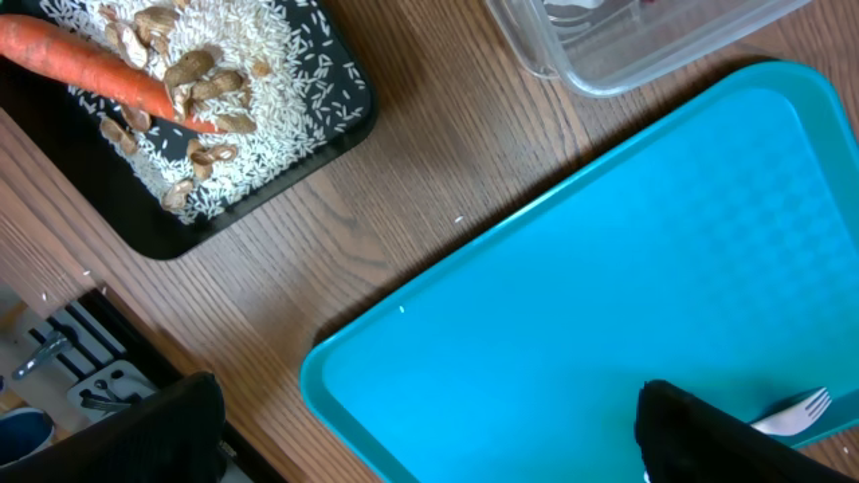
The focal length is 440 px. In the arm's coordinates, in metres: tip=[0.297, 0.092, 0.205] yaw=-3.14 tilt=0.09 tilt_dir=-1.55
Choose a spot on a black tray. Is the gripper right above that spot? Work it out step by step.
Black tray: pixel (36, 101)
Spot straight below the gripper: (431, 180)
Gap right in the picture ≈ -0.250 m
Gap up in the picture ≈ 0.048 m
Picture right, in the arm's axes = (cos(yaw), sin(yaw)) = (cos(-3.14), sin(-3.14)) = (-1.000, -0.002)
Picture up, in the arm's axes = (-sin(yaw), cos(yaw)) = (0.002, -1.000)
Move = gap right × picture right + gap up × picture up = -0.250 × (-1.000, -0.002) + 0.048 × (0.002, -1.000) = (0.250, -0.048) m
New position = tip + move = (0.297, 0.092) + (0.250, -0.048) = (0.547, 0.044) m
Distance to move = √(0.250² + (-0.048)²) = 0.255 m
Lined up (within 0.02 m)? 0.255 ≥ 0.02, so no
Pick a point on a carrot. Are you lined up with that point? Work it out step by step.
Carrot: pixel (48, 51)
Spot straight below the gripper: (431, 180)
Gap right in the picture ≈ -0.218 m
Gap up in the picture ≈ 0.077 m
Picture right, in the arm's axes = (cos(yaw), sin(yaw)) = (cos(-3.14), sin(-3.14)) = (-1.000, -0.002)
Picture up, in the arm's axes = (-sin(yaw), cos(yaw)) = (0.002, -1.000)
Move = gap right × picture right + gap up × picture up = -0.218 × (-1.000, -0.002) + 0.077 × (0.002, -1.000) = (0.218, -0.077) m
New position = tip + move = (0.297, 0.092) + (0.218, -0.077) = (0.515, 0.015) m
Distance to move = √(0.218² + (-0.077)²) = 0.231 m
Lined up (within 0.02 m)? 0.231 ≥ 0.02, so no
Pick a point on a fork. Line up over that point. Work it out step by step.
Fork: pixel (785, 423)
Spot straight below the gripper: (431, 180)
Gap right in the picture ≈ 0.291 m
Gap up in the picture ≈ -0.190 m
Picture right, in the arm's axes = (cos(yaw), sin(yaw)) = (cos(-3.14), sin(-3.14)) = (-1.000, -0.002)
Picture up, in the arm's axes = (-sin(yaw), cos(yaw)) = (0.002, -1.000)
Move = gap right × picture right + gap up × picture up = 0.291 × (-1.000, -0.002) + (-0.190) × (0.002, -1.000) = (-0.291, 0.189) m
New position = tip + move = (0.297, 0.092) + (-0.291, 0.189) = (0.006, 0.281) m
Distance to move = √((-0.291)² + 0.189²) = 0.347 m
Lined up before moving (within 0.02 m)? 0.347 ≥ 0.02, so no
